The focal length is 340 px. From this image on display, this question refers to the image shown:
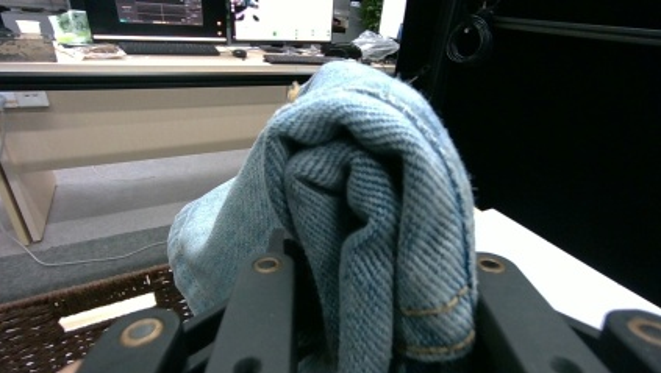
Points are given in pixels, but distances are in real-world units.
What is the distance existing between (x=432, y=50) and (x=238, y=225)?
4.959 feet

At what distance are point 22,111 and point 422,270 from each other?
1715 millimetres

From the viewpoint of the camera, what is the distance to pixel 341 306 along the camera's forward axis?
67 mm

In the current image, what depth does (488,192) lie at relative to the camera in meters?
1.413

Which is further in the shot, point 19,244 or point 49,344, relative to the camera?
point 19,244

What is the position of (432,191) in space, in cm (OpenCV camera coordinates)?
(1.8, 0.1, 6.0)

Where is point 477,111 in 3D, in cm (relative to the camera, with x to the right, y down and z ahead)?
(60.0, -30.6, 138.3)

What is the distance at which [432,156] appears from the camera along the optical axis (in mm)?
61

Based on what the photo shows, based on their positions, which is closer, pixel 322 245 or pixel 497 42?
pixel 322 245

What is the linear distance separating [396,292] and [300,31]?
2.209 metres

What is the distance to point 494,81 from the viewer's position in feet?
4.246

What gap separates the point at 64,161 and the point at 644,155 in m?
2.055

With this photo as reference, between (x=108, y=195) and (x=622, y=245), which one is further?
(x=108, y=195)

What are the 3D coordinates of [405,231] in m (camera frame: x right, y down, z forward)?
(0.014, 0.008, 0.062)

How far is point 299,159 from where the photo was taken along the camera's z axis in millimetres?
67

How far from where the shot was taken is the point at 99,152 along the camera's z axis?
4.792 ft

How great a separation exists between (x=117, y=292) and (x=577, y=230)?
1.310 meters

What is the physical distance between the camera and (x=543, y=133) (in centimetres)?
117.5

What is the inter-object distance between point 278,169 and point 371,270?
27mm

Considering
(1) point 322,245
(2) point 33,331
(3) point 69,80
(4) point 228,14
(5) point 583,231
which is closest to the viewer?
(1) point 322,245

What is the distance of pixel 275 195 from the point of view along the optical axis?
72 mm

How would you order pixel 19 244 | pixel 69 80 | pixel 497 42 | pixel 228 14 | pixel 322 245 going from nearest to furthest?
pixel 322 245
pixel 69 80
pixel 497 42
pixel 19 244
pixel 228 14

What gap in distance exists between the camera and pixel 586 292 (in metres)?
0.553
